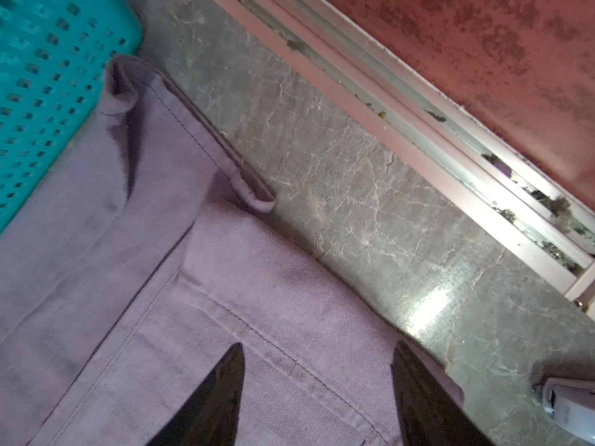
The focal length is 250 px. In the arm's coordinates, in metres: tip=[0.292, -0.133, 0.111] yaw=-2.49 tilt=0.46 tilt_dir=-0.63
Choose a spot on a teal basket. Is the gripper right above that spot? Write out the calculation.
Teal basket: at (38, 48)
Going straight down, the gripper lands at: (331, 281)
Error right in the picture ≈ -0.170 m
Error up in the picture ≈ 0.143 m
Picture right, in the arm's axes = (cos(yaw), sin(yaw)) = (cos(-2.49), sin(-2.49)) = (-0.795, -0.606)
Picture up, in the arm's axes = (-sin(yaw), cos(yaw)) = (0.606, -0.795)
Move = error right * picture right + error up * picture up = -0.170 * (-0.795, -0.606) + 0.143 * (0.606, -0.795) = (0.222, -0.011) m
New position = tip + move = (0.292, -0.133) + (0.222, -0.011) = (0.514, -0.144) m
Length of the move = sqrt(0.222^2 + (-0.011)^2) = 0.222 m
Lined up (within 0.02 m)? 0.222 >= 0.02, so no
